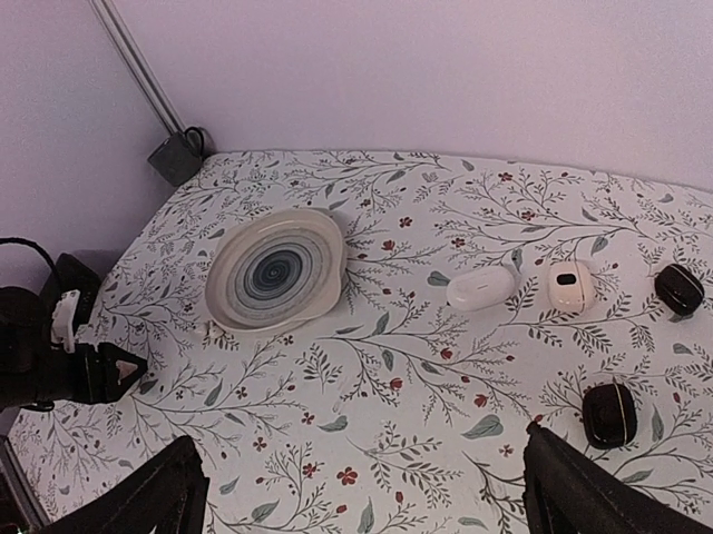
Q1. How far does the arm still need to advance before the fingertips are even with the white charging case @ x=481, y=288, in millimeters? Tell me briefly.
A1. About 235 millimeters along the axis.

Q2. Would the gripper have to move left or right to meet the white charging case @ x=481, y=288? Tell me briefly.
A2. Right!

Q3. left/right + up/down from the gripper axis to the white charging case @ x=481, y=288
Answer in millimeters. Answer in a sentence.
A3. The gripper should go 114 millimeters to the right and 77 millimeters down.

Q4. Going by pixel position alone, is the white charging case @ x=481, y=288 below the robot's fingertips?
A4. No.

